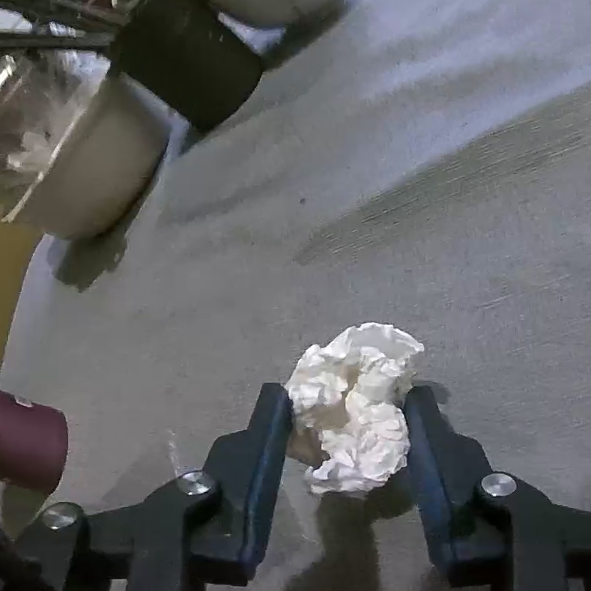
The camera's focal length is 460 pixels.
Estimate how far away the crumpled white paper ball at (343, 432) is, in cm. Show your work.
Real size ~ 4.8 cm
Edges: (334, 492), (361, 324)
Apparent size = sqrt((361 - 334)**2 + (492 - 324)**2) = 170 px
Depth = focal length * real size / apparent size = 460 * 4.8 / 170 = 13.0 cm
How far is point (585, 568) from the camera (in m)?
0.064
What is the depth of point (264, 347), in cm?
19.1
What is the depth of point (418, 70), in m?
0.214
